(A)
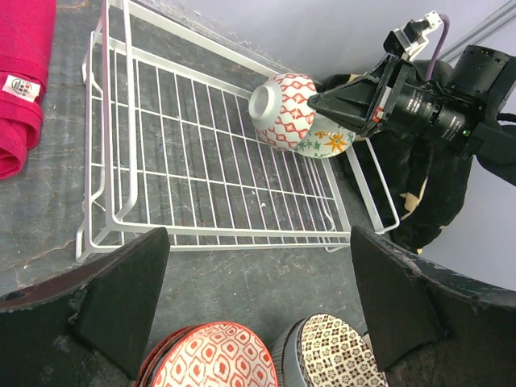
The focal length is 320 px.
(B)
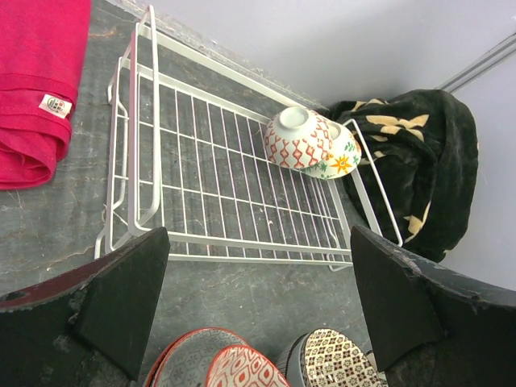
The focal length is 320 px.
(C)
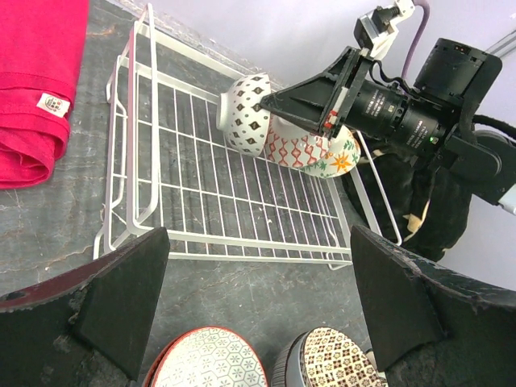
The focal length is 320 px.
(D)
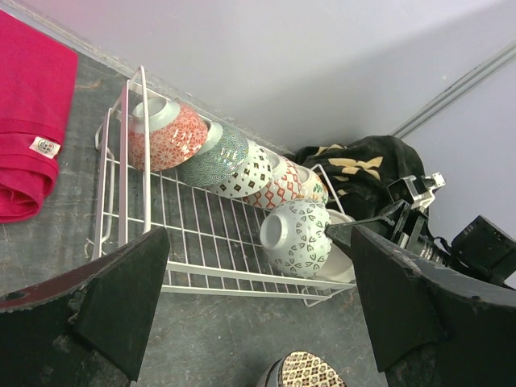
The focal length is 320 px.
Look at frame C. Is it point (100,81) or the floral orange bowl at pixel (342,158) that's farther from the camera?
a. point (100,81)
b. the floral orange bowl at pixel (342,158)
b. the floral orange bowl at pixel (342,158)

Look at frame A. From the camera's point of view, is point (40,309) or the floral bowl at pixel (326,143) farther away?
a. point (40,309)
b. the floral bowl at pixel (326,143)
b. the floral bowl at pixel (326,143)

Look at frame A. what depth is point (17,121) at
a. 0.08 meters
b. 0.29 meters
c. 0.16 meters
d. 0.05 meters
b. 0.29 meters

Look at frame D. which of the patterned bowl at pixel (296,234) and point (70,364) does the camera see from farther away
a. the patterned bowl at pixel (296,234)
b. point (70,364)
a. the patterned bowl at pixel (296,234)

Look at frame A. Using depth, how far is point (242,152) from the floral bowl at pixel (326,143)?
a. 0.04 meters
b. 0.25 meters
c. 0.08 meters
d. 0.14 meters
d. 0.14 meters

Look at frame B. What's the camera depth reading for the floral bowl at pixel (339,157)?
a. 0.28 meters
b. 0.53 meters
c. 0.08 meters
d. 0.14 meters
b. 0.53 meters

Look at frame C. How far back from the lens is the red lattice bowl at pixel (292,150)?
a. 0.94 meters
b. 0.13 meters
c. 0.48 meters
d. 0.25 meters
c. 0.48 meters

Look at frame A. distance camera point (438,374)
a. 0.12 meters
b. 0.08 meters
b. 0.08 meters

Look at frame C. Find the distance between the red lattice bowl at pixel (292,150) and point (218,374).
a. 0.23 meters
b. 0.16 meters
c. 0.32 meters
c. 0.32 meters

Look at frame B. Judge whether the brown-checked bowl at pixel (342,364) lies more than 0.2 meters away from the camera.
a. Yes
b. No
a. Yes

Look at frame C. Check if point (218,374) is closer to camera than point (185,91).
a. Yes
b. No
a. Yes

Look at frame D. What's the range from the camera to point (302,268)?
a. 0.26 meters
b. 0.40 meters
b. 0.40 meters

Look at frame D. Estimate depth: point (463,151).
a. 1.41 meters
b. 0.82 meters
b. 0.82 meters

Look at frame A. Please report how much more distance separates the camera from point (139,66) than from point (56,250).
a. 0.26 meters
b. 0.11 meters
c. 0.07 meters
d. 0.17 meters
d. 0.17 meters

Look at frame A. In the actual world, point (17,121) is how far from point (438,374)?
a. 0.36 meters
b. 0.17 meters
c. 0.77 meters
a. 0.36 meters

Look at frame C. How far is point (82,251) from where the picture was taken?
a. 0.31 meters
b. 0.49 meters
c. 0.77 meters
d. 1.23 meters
a. 0.31 meters

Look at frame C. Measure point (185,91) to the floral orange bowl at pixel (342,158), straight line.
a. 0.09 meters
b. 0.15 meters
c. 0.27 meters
c. 0.27 meters

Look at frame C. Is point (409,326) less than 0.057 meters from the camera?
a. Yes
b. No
b. No

